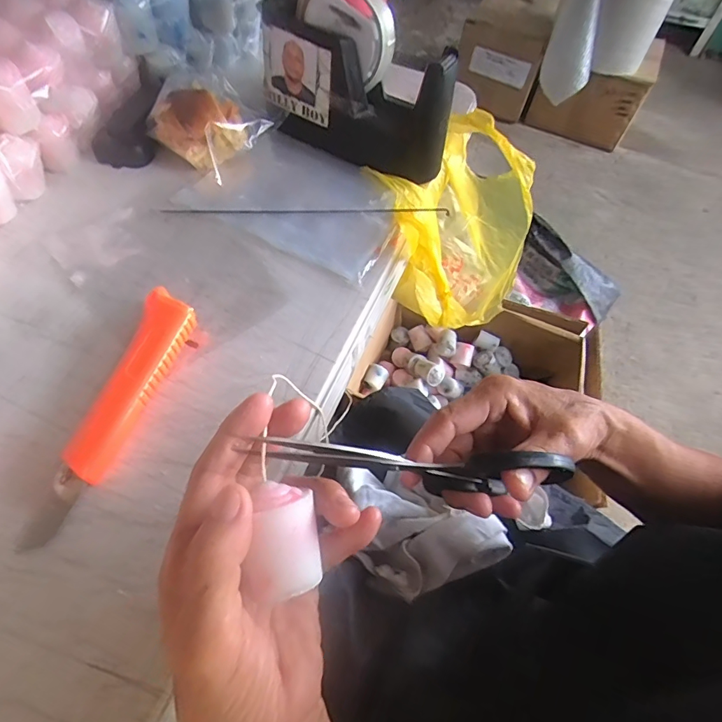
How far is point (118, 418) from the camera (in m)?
0.27
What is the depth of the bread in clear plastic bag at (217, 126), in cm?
42.1
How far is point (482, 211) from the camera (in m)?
0.40
